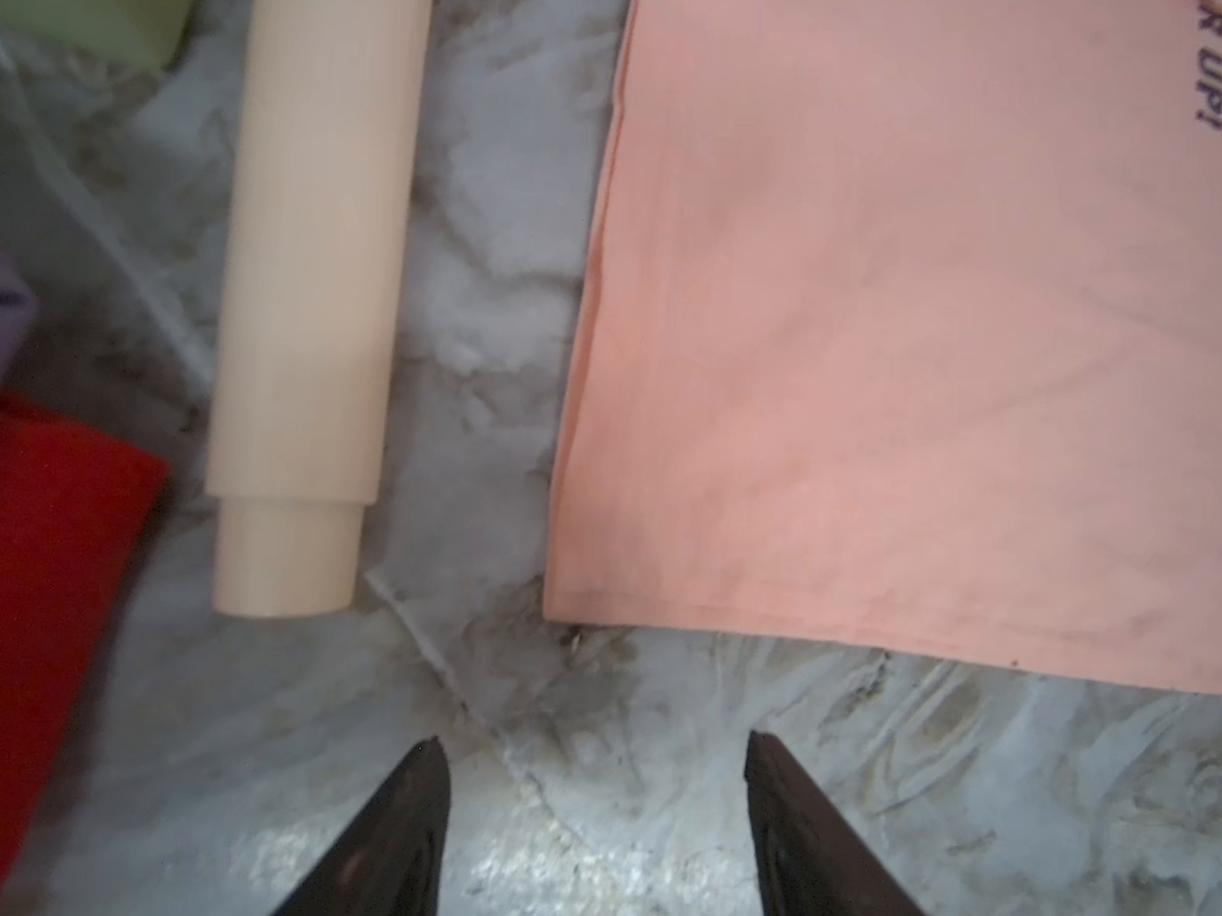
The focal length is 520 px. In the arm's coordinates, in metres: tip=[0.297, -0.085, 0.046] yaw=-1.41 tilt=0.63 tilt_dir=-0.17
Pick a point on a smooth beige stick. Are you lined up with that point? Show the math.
Smooth beige stick: at (336, 34)
Where the gripper would land if lowered vertically: (558, 710)
Offset right in the picture ≈ -0.049 m
Offset up in the picture ≈ 0.128 m
Picture right, in the arm's axes = (cos(yaw), sin(yaw)) = (cos(-1.41), sin(-1.41)) = (0.160, -0.987)
Picture up, in the arm's axes = (-sin(yaw), cos(yaw)) = (0.987, 0.160)
Move = offset right · picture right + offset up · picture up = -0.049 · (0.160, -0.987) + 0.128 · (0.987, 0.160) = (0.118, 0.069) m
Goal = tip + move = (0.297, -0.085) + (0.118, 0.069) = (0.415, -0.016) m
Distance to move = √(0.118² + 0.069²) = 0.137 m
Lined up (within 0.02 m)? 0.137 ≥ 0.02, so no
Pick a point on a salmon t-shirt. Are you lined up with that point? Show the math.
Salmon t-shirt: at (964, 385)
Where the gripper would land if lowered vertically: (558, 710)
Offset right in the picture ≈ 0.128 m
Offset up in the picture ≈ 0.084 m
Picture right, in the arm's axes = (cos(yaw), sin(yaw)) = (cos(-1.41), sin(-1.41)) = (0.160, -0.987)
Picture up, in the arm's axes = (-sin(yaw), cos(yaw)) = (0.987, 0.160)
Move = offset right · picture right + offset up · picture up = 0.128 · (0.160, -0.987) + 0.084 · (0.987, 0.160) = (0.103, -0.113) m
Goal = tip + move = (0.297, -0.085) + (0.103, -0.113) = (0.400, -0.198) m
Distance to move = √(0.103² + (-0.113)²) = 0.153 m
Lined up (within 0.02 m)? 0.153 ≥ 0.02, so no
